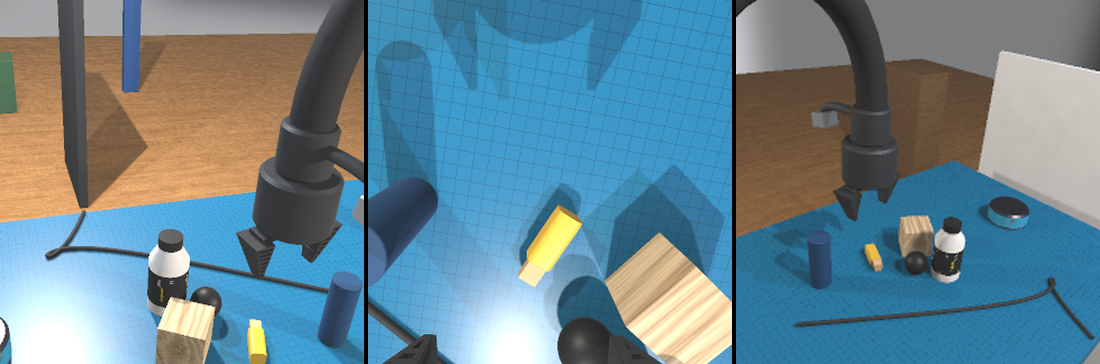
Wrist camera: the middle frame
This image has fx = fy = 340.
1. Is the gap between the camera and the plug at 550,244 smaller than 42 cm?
Yes
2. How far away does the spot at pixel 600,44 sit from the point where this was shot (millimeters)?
The camera is 215 mm from the spot at pixel 600,44.
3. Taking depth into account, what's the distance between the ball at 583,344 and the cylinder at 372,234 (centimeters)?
Roughly 15.3 cm in a straight line.
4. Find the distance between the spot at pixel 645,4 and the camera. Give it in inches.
Approximately 8.3 in.
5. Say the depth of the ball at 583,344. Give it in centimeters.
Maybe 22.1 cm.
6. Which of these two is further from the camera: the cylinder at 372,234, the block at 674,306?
It's the block.
